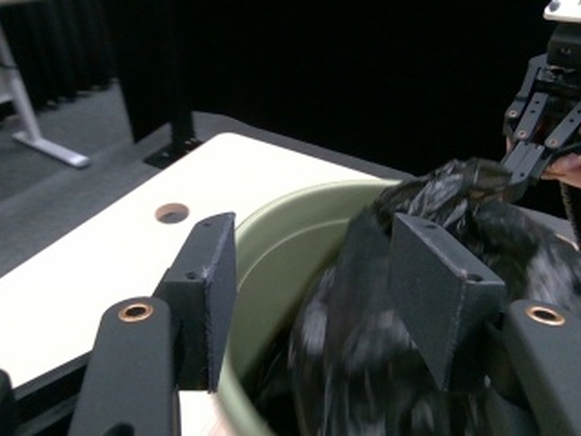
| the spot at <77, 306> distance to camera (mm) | 417 |
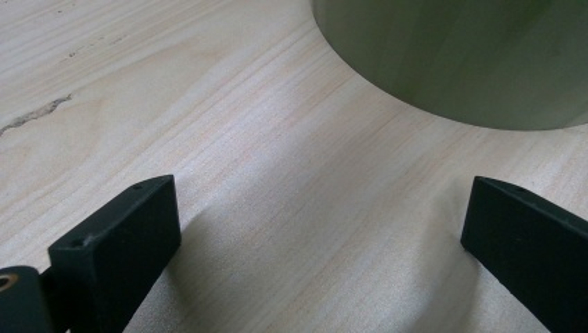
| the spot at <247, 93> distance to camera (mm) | 124 |
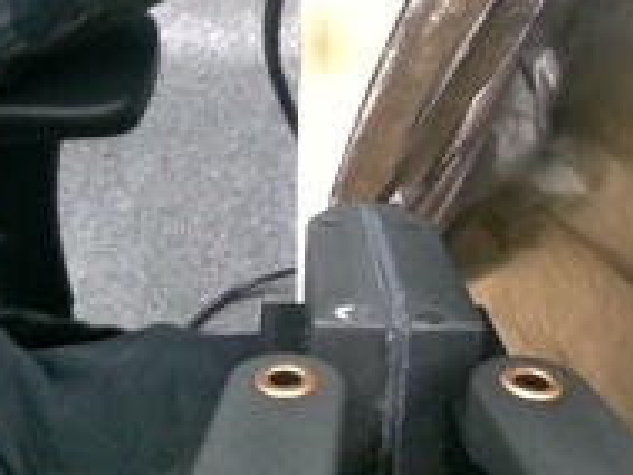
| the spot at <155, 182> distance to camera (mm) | 1214 |
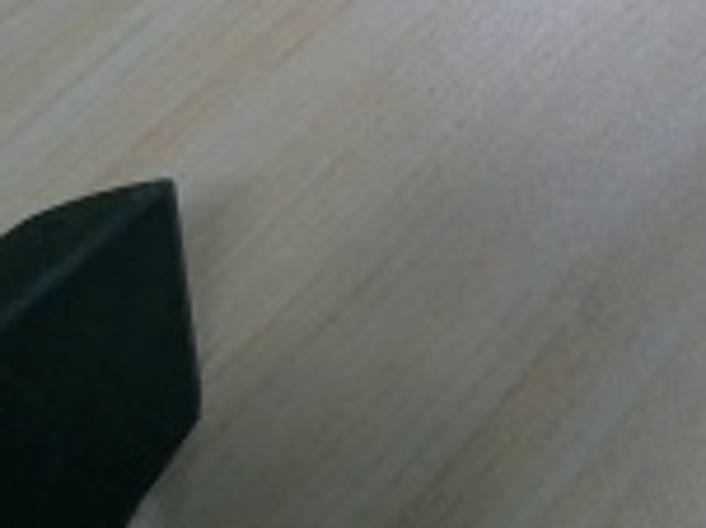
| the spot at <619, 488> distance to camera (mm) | 93 |
